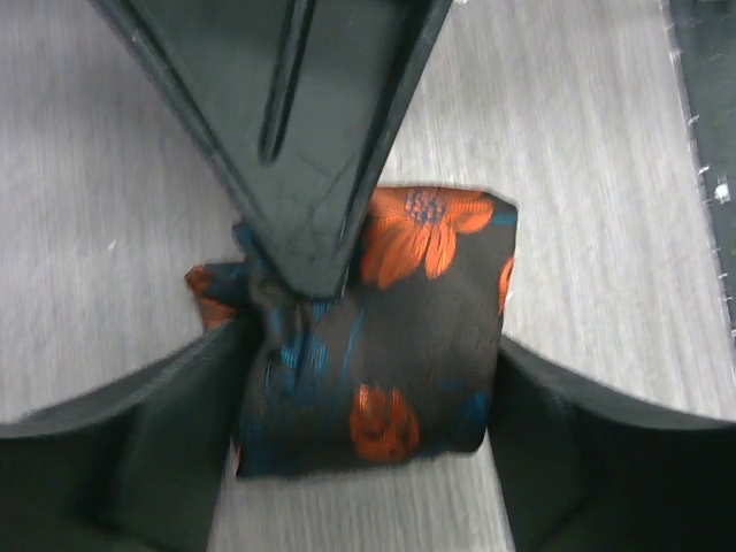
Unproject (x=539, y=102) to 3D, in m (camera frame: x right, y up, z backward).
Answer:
(0.069, 0.071, -0.182)

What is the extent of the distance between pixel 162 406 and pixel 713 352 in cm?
20.2

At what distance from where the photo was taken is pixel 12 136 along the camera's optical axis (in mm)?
151

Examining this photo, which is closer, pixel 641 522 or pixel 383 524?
pixel 641 522

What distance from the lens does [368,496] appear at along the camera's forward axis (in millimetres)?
154

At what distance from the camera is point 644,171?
0.609 feet

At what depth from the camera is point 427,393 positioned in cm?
10.7

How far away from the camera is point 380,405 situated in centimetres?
10.7

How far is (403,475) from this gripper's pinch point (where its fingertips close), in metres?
0.053

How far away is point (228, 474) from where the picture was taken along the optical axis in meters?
0.148

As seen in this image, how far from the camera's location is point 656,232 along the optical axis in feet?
0.600

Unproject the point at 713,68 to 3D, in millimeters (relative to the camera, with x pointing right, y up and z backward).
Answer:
(152, 93, -197)

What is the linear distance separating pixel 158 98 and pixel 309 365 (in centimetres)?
11.8

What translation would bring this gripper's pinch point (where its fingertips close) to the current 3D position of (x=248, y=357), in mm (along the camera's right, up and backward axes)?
(-36, -7, 2)

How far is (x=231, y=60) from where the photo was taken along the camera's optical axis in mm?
83

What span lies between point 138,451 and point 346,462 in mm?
53

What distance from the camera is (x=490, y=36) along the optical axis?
7.21 inches

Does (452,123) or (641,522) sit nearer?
(641,522)

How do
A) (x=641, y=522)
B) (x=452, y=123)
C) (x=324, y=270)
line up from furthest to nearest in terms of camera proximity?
(x=452, y=123) → (x=324, y=270) → (x=641, y=522)

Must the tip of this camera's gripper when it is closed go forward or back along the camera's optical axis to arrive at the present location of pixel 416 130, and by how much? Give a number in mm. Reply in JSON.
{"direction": "forward", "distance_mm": 24}

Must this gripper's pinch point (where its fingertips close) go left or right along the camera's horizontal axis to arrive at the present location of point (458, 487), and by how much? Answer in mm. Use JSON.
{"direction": "right", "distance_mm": 35}

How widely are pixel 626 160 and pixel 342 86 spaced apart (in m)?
0.148

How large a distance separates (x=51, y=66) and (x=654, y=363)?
24.9 cm

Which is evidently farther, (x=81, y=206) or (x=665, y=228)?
(x=665, y=228)

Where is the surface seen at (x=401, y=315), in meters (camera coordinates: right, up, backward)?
(0.008, -0.009, -0.107)

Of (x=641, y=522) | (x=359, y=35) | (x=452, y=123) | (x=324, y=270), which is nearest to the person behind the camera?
(x=641, y=522)

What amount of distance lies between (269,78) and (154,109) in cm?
9.6
